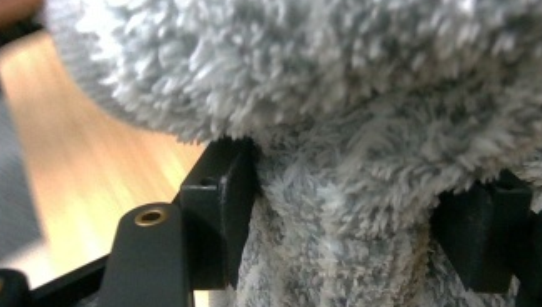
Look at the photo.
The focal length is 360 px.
point <314, 129> compared to point <14, 60>, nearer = point <314, 129>
distant one of the grey fluffy cloth near <349, 89>, point <9, 89> = point <9, 89>
point <319, 296> depth estimate (m) = 0.09
sensor-to-point <399, 167> distance (m) = 0.07
measured depth of point <402, 204> (m) = 0.07
depth at point <306, 140> (m) = 0.07
